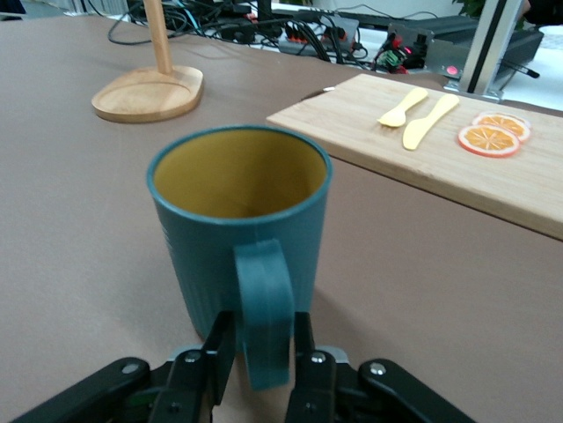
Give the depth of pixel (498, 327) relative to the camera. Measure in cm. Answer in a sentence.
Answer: From the viewpoint of this photo, pixel (498, 327) is 20.0 cm away.
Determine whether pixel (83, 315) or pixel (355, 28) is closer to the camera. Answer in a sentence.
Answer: The nearer to the camera, of pixel (83, 315) and pixel (355, 28), is pixel (83, 315).
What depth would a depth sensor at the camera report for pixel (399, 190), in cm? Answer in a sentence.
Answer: Along the camera's viewing axis, pixel (399, 190) is 31.1 cm out.
